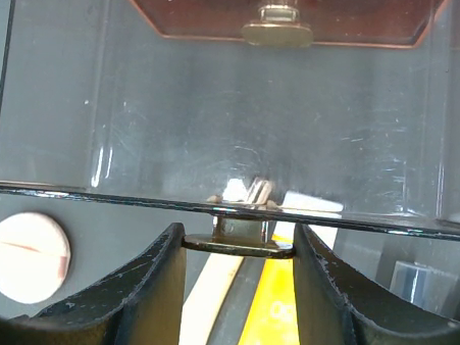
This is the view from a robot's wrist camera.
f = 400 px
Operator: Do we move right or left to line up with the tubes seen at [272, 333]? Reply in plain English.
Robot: Should be right.
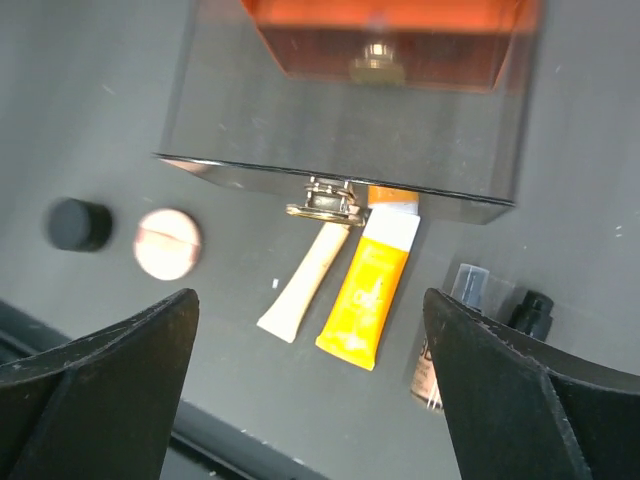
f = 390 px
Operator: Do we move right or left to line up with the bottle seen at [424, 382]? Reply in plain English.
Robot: Should be right.
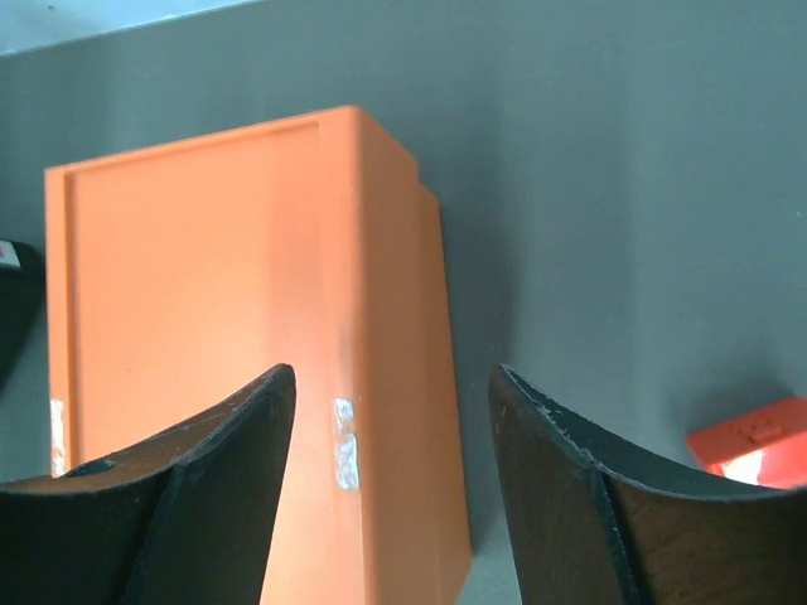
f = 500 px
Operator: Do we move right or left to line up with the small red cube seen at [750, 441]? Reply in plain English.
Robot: Should be right.
